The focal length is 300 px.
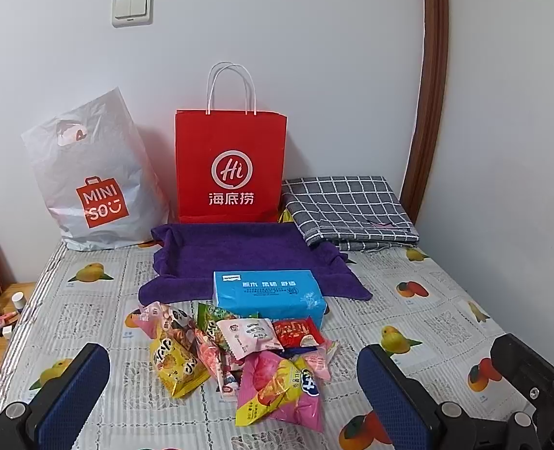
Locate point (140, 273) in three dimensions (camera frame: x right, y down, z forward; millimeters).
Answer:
(-247, 85, 497)

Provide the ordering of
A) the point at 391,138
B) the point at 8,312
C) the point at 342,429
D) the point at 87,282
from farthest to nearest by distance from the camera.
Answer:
the point at 391,138, the point at 8,312, the point at 87,282, the point at 342,429

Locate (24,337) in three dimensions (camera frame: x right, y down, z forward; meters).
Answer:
(-0.371, 0.159, 0.302)

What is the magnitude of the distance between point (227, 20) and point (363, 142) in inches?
18.59

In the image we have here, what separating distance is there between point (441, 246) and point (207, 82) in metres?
0.766

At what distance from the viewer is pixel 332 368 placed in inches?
14.21

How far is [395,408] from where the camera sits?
0.075 m

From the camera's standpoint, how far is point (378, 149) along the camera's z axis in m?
0.817

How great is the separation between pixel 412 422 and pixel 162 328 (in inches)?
13.58

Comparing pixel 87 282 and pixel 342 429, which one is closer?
pixel 342 429

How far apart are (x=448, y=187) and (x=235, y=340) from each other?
2.469 feet

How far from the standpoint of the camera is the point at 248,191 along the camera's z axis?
2.076 ft

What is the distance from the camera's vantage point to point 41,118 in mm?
498

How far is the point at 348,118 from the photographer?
2.450ft

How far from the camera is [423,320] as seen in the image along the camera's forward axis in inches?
18.71

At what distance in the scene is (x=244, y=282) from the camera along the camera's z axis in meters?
0.417

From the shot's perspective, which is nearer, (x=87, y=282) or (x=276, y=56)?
(x=87, y=282)

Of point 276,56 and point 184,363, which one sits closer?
point 184,363

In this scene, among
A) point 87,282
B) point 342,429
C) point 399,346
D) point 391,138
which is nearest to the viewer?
point 342,429

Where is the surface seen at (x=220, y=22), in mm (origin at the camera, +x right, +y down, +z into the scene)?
(-103, -456, 544)

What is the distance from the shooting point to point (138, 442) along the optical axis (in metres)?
0.223

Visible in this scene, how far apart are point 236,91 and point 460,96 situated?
2.003 feet

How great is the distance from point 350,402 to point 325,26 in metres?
0.766
